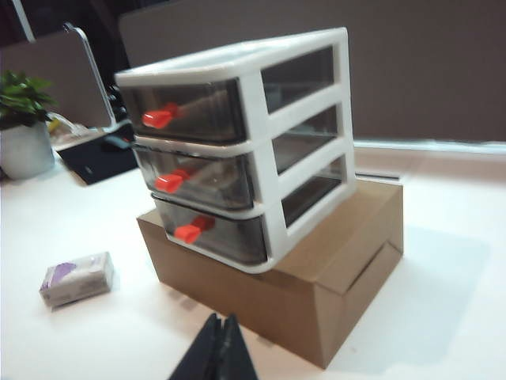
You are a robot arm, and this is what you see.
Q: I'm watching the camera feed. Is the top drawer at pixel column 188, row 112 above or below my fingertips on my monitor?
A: above
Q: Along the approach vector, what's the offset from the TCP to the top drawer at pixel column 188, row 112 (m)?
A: about 0.18 metres
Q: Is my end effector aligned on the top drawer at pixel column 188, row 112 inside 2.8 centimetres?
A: no
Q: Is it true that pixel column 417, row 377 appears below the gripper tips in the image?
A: yes
